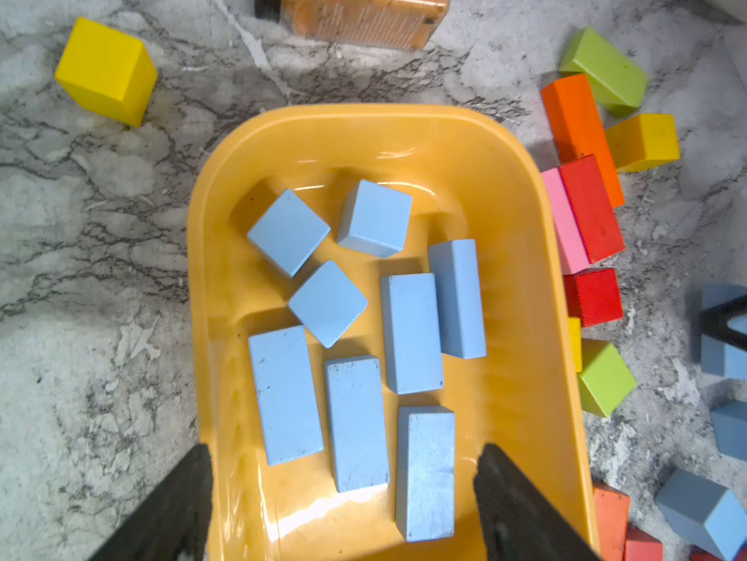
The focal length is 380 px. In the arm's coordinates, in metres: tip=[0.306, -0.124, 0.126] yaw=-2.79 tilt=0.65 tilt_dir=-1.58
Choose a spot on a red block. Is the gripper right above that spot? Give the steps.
Red block: pixel (587, 195)
Spot straight below the gripper: (288, 382)
Offset right in the picture ≈ 0.176 m
Offset up in the picture ≈ 0.095 m
Picture right, in the arm's axes = (cos(yaw), sin(yaw)) = (cos(-2.79), sin(-2.79)) = (-0.939, -0.344)
Picture up, in the arm's axes = (-sin(yaw), cos(yaw)) = (0.344, -0.939)
Move = offset right * picture right + offset up * picture up = 0.176 * (-0.939, -0.344) + 0.095 * (0.344, -0.939) = (-0.133, -0.150) m
Goal = tip + move = (0.306, -0.124) + (-0.133, -0.150) = (0.173, -0.274) m
Distance to move = sqrt((-0.133)^2 + (-0.150)^2) = 0.200 m
Lined up (within 0.02 m)? 0.200 >= 0.02, so no
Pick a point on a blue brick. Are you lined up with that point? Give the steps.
Blue brick: pixel (287, 407)
Spot straight below the gripper: (288, 382)
Offset right in the picture ≈ -0.001 m
Offset up in the picture ≈ -0.010 m
Picture right, in the arm's axes = (cos(yaw), sin(yaw)) = (cos(-2.79), sin(-2.79)) = (-0.939, -0.344)
Picture up, in the arm's axes = (-sin(yaw), cos(yaw)) = (0.344, -0.939)
Move = offset right * picture right + offset up * picture up = -0.001 * (-0.939, -0.344) + (-0.010) * (0.344, -0.939) = (-0.003, 0.010) m
Goal = tip + move = (0.306, -0.124) + (-0.003, 0.010) = (0.303, -0.114) m
Distance to move = sqrt((-0.003)^2 + 0.010^2) = 0.010 m
Lined up (within 0.02 m)? 0.010 < 0.02, so yes
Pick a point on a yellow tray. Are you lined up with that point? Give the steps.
Yellow tray: pixel (287, 527)
Spot straight below the gripper: (288, 382)
Offset right in the picture ≈ 0.002 m
Offset up in the picture ≈ -0.070 m
Picture right, in the arm's axes = (cos(yaw), sin(yaw)) = (cos(-2.79), sin(-2.79)) = (-0.939, -0.344)
Picture up, in the arm's axes = (-sin(yaw), cos(yaw)) = (0.344, -0.939)
Move = offset right * picture right + offset up * picture up = 0.002 * (-0.939, -0.344) + (-0.070) * (0.344, -0.939) = (-0.026, 0.065) m
Goal = tip + move = (0.306, -0.124) + (-0.026, 0.065) = (0.280, -0.059) m
Distance to move = sqrt((-0.026)^2 + 0.065^2) = 0.070 m
Lined up (within 0.02 m)? 0.070 >= 0.02, so no
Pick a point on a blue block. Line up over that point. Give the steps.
Blue block: pixel (354, 386)
Spot straight below the gripper: (288, 382)
Offset right in the picture ≈ 0.034 m
Offset up in the picture ≈ -0.003 m
Picture right, in the arm's axes = (cos(yaw), sin(yaw)) = (cos(-2.79), sin(-2.79)) = (-0.939, -0.344)
Picture up, in the arm's axes = (-sin(yaw), cos(yaw)) = (0.344, -0.939)
Move = offset right * picture right + offset up * picture up = 0.034 * (-0.939, -0.344) + (-0.003) * (0.344, -0.939) = (-0.033, -0.009) m
Goal = tip + move = (0.306, -0.124) + (-0.033, -0.009) = (0.273, -0.133) m
Distance to move = sqrt((-0.033)^2 + (-0.009)^2) = 0.034 m
Already lined up (within 0.02 m)? 0.034 >= 0.02, so no
